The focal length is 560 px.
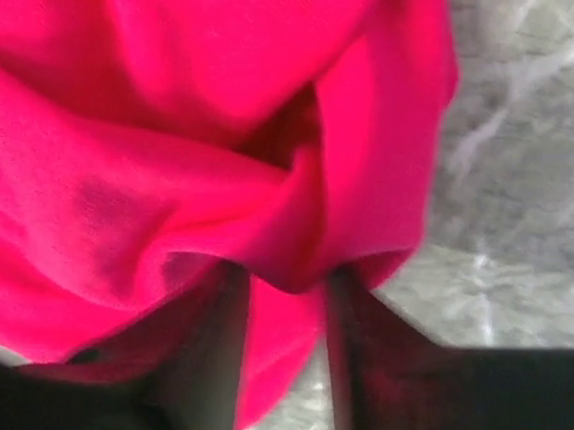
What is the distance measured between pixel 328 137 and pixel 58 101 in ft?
0.248

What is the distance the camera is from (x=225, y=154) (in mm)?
146

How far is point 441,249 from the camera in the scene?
157 millimetres

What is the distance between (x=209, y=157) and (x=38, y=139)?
4.7 cm

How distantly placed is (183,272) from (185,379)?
9.5 cm

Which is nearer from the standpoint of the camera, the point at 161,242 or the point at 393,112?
the point at 393,112

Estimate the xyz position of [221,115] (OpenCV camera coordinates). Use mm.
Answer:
(-17, -26, 145)

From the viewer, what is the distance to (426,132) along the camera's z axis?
0.132 m

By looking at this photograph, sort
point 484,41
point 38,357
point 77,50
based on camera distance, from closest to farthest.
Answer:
point 484,41
point 77,50
point 38,357

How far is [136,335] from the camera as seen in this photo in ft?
0.282

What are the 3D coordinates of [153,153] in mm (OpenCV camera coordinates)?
(-35, -16, 148)

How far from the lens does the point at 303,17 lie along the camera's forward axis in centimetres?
12.3

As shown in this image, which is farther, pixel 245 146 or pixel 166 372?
pixel 245 146

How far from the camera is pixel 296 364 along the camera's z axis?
18.9 centimetres

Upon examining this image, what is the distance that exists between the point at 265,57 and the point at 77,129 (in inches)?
2.19

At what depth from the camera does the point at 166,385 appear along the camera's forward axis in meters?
0.064

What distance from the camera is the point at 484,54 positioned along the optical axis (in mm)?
124

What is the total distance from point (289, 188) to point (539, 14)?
70 mm

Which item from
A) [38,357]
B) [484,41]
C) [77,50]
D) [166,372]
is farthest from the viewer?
[38,357]

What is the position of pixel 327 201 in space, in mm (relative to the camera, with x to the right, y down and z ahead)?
(10, -3, 135)

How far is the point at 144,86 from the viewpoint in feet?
0.480
